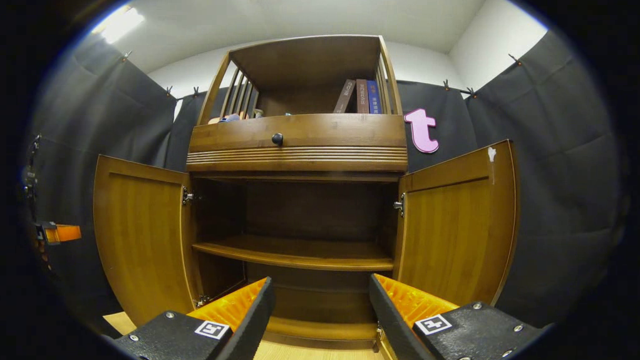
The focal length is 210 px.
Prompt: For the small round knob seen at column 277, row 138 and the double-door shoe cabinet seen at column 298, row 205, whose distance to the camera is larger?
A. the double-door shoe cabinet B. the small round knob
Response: A

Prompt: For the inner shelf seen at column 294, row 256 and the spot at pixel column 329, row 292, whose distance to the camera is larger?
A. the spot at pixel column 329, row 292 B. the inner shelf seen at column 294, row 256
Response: A

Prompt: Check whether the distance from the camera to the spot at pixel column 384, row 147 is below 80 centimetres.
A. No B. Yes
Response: B

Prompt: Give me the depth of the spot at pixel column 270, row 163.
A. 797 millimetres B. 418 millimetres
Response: B

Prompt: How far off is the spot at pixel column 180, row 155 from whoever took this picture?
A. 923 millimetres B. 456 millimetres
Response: A

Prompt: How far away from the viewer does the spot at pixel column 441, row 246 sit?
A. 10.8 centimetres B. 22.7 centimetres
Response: B

